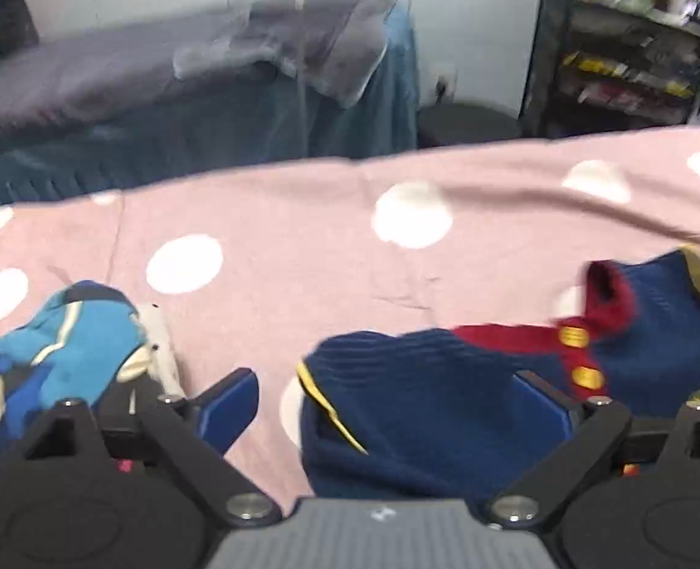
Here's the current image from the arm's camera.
the surface at [228, 149] distance from lens ... 0.789 meters
straight-line distance the surface at [496, 304] to the surface at [197, 489] ... 0.287 meters
nearest pick (the surface at [49, 426], the surface at [454, 521]) ... the surface at [454, 521]
farther of the surface at [97, 319] and the surface at [215, 237] ... the surface at [215, 237]
the surface at [496, 304]/the surface at [197, 489] farther from lens ... the surface at [496, 304]
